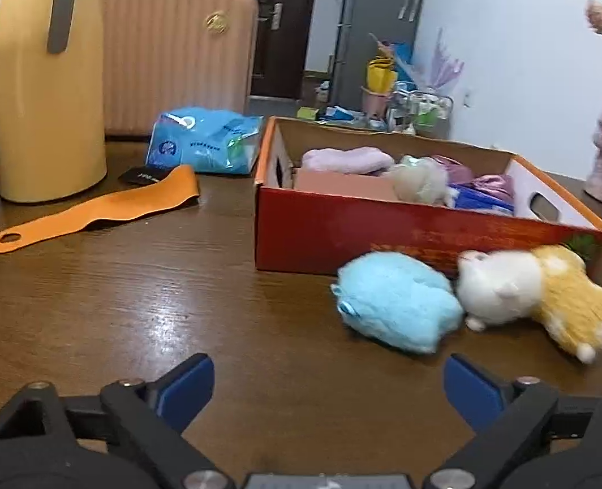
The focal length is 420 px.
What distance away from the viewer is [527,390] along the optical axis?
8.8 cm

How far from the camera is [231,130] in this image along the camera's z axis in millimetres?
493

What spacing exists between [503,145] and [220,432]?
1.615 metres

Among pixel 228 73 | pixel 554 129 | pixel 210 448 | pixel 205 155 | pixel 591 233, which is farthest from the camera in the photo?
pixel 554 129

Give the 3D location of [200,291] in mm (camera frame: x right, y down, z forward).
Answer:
(-74, 34, 303)

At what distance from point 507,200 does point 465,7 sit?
1.968 meters

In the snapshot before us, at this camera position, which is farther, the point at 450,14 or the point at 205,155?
the point at 450,14

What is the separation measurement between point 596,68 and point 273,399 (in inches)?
50.08

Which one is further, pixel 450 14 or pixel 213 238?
pixel 450 14

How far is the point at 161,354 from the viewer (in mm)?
243

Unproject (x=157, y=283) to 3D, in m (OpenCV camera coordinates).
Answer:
(-0.108, 0.029, 0.304)

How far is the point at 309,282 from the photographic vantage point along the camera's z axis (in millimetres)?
326

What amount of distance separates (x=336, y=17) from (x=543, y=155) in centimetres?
368.2

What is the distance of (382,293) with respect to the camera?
0.265 m

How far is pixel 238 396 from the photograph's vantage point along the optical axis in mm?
224

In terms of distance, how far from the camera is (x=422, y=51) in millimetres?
2570

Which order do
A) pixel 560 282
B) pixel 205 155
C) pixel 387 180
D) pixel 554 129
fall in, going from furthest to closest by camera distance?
pixel 554 129
pixel 205 155
pixel 387 180
pixel 560 282

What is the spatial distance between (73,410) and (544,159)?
146.1 cm

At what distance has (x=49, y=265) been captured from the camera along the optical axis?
30.5 cm

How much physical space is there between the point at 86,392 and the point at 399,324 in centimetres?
19.3

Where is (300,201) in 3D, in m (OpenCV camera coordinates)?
(-0.001, -0.031, 0.300)

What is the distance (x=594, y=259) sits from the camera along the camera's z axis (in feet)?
1.101

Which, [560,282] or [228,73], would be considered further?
[228,73]
